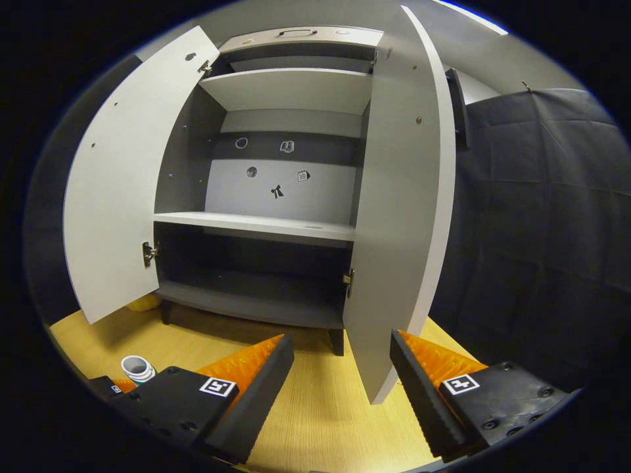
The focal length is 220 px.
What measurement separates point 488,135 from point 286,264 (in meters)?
1.246

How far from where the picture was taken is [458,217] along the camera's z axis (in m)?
0.975

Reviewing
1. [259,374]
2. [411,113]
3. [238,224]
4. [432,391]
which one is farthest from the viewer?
[238,224]

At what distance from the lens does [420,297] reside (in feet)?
0.459

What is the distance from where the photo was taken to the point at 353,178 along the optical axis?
2.015ft

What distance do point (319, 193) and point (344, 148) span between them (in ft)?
0.601

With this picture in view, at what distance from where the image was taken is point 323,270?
65.0 centimetres

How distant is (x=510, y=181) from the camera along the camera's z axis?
62.1 cm

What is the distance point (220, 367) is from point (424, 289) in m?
0.151

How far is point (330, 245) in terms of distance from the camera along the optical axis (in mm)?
633

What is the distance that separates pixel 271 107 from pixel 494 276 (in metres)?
1.214

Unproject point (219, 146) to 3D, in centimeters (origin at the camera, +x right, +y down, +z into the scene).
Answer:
(-33.0, -34.1, 59.9)

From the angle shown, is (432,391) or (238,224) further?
(238,224)

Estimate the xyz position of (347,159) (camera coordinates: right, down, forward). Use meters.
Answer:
(0.094, -0.269, 0.605)

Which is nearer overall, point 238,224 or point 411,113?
point 411,113

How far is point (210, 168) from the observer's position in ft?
1.999

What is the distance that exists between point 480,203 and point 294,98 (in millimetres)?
1002

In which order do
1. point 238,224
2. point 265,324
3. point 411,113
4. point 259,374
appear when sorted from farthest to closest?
1. point 265,324
2. point 238,224
3. point 411,113
4. point 259,374

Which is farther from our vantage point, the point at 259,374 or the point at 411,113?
the point at 411,113

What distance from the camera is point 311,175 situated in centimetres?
61.5

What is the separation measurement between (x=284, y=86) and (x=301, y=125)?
0.174 meters

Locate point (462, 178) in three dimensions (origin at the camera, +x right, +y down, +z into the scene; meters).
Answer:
(0.827, -0.390, 0.946)

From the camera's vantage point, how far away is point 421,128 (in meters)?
0.144
